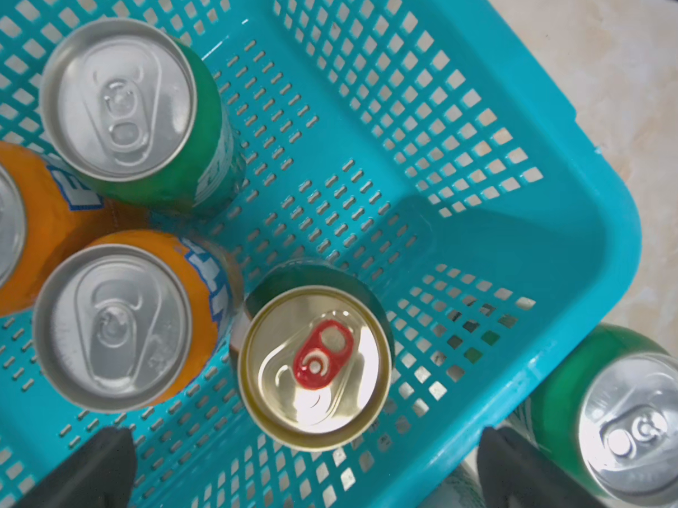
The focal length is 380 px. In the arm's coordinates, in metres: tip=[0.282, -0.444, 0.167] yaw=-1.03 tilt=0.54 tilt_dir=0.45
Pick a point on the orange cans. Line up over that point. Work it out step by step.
Orange cans: at (115, 329)
Spot straight below the gripper: (289, 388)
Offset right in the image: about -0.060 m
Offset up in the image: about 0.019 m
Image right, in the arm's axes = (cos(yaw), sin(yaw)) = (cos(-1.03), sin(-1.03)) = (0.515, -0.857)
Image up, in the arm's axes = (-sin(yaw), cos(yaw)) = (0.857, 0.515)
Move = offset right * image right + offset up * image up = -0.060 * (0.515, -0.857) + 0.019 * (0.857, 0.515) = (-0.015, 0.061) m
Target = tip + move = (0.282, -0.444) + (-0.015, 0.061) = (0.267, -0.383) m
Length of the move = sqrt((-0.015)^2 + 0.061^2) = 0.063 m
Already lined up (within 0.02 m)? 0.063 >= 0.02, so no
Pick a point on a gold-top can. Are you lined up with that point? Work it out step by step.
Gold-top can: at (316, 365)
Spot straight below the gripper: (289, 388)
Offset right in the image: about 0.009 m
Offset up in the image: about 0.007 m
Image right, in the arm's axes = (cos(yaw), sin(yaw)) = (cos(-1.03), sin(-1.03)) = (0.515, -0.857)
Image up, in the arm's axes = (-sin(yaw), cos(yaw)) = (0.857, 0.515)
Move = offset right * image right + offset up * image up = 0.009 * (0.515, -0.857) + 0.007 * (0.857, 0.515) = (0.011, -0.004) m
Target = tip + move = (0.282, -0.444) + (0.011, -0.004) = (0.293, -0.448) m
Length of the move = sqrt(0.011^2 + (-0.004)^2) = 0.012 m
Lined up (within 0.02 m)? 0.012 < 0.02, so yes
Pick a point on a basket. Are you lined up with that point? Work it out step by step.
Basket: at (588, 217)
Spot straight below the gripper: (289, 388)
Offset right in the image: about 0.119 m
Offset up in the image: about 0.057 m
Image right, in the arm's axes = (cos(yaw), sin(yaw)) = (cos(-1.03), sin(-1.03)) = (0.515, -0.857)
Image up, in the arm's axes = (-sin(yaw), cos(yaw)) = (0.857, 0.515)
Move = offset right * image right + offset up * image up = 0.119 * (0.515, -0.857) + 0.057 * (0.857, 0.515) = (0.110, -0.073) m
Target = tip + move = (0.282, -0.444) + (0.110, -0.073) = (0.392, -0.517) m
Length of the move = sqrt(0.110^2 + (-0.073)^2) = 0.132 m
Lined up (within 0.02 m)? 0.132 >= 0.02, so no
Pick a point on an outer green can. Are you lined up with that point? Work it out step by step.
Outer green can: at (646, 429)
Spot straight below the gripper: (289, 388)
Offset right in the image: about 0.132 m
Offset up in the image: about -0.017 m
Image right, in the arm's axes = (cos(yaw), sin(yaw)) = (cos(-1.03), sin(-1.03)) = (0.515, -0.857)
Image up, in the arm's axes = (-sin(yaw), cos(yaw)) = (0.857, 0.515)
Move = offset right * image right + offset up * image up = 0.132 * (0.515, -0.857) + (-0.017) * (0.857, 0.515) = (0.053, -0.122) m
Target = tip + move = (0.282, -0.444) + (0.053, -0.122) = (0.335, -0.566) m
Length of the move = sqrt(0.053^2 + (-0.122)^2) = 0.133 m
Lined up (within 0.02 m)? 0.133 >= 0.02, so no
